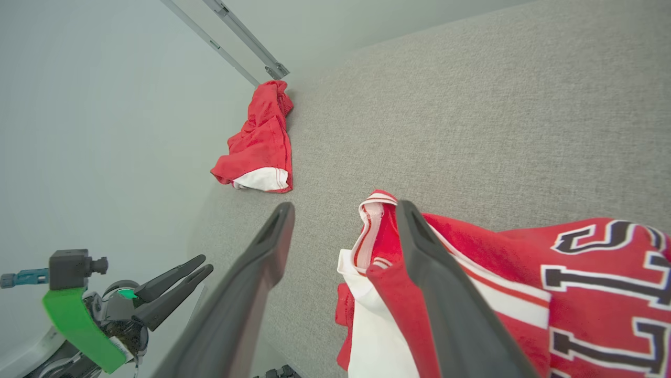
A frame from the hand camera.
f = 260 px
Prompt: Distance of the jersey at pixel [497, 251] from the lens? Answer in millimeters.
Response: Its depth is about 156 millimeters.

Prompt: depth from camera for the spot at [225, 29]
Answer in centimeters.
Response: Estimated at 94.8 centimeters.

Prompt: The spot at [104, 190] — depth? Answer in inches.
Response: Maybe 27.1 inches.

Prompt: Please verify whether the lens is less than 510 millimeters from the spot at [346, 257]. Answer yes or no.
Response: yes

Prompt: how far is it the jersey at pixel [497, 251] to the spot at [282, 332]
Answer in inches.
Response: It comes to 10.3 inches.

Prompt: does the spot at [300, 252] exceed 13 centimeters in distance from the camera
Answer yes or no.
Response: yes

